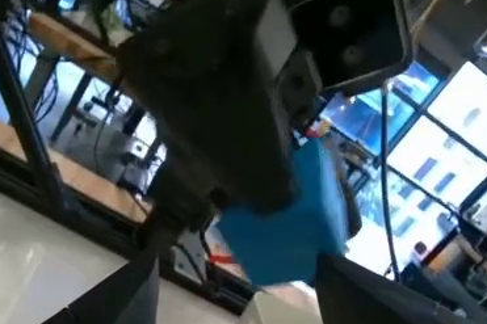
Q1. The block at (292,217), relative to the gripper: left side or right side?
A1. right

